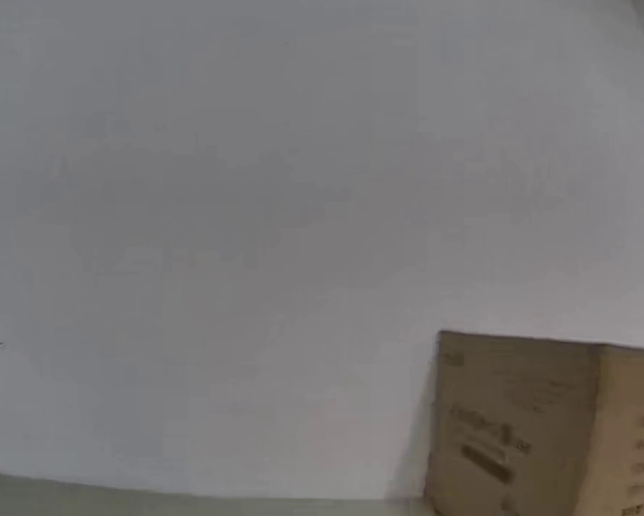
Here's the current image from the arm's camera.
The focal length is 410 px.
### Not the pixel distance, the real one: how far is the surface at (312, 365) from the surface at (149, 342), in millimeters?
433

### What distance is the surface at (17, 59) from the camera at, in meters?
1.032

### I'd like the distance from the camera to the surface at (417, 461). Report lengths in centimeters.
107.1

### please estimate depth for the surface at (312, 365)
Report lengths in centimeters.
105.5

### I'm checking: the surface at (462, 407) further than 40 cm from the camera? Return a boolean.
True

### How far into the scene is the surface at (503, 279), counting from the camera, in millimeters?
1208

